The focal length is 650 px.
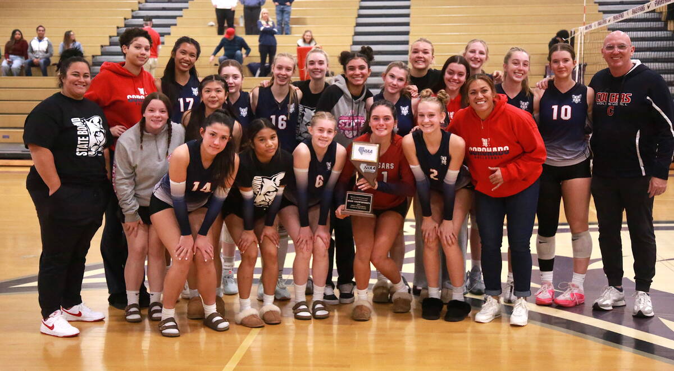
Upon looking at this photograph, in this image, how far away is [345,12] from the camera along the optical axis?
1548 centimetres

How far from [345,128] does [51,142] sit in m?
1.81

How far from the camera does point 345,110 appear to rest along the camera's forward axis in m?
4.32

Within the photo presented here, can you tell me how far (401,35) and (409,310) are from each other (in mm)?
11325

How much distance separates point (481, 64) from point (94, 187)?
2639 millimetres

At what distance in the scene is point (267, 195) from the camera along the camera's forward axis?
395cm

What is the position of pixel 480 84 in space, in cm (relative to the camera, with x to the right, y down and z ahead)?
(84, -59, 382)

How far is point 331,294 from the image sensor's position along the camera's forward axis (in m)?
4.45

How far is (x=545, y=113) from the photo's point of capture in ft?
13.6

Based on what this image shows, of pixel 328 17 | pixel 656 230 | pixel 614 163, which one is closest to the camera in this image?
pixel 614 163

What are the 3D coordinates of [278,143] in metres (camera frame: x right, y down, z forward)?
(-0.36, -0.26, 4.01)

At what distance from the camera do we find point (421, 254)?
439 cm

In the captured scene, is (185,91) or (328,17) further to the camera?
(328,17)

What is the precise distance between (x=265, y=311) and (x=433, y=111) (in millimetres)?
1582

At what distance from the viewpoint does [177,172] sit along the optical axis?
3.60m

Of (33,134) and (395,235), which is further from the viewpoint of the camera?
(395,235)

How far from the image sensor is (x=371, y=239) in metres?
4.12

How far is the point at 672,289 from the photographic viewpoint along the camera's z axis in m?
4.52

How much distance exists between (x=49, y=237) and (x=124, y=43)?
51.9 inches

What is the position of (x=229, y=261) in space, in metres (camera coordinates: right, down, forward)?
(-0.78, 0.55, 4.71)

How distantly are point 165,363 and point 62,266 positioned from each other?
3.01 feet

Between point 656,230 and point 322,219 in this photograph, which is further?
point 656,230

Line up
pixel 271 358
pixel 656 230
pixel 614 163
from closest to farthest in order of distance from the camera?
pixel 271 358 → pixel 614 163 → pixel 656 230
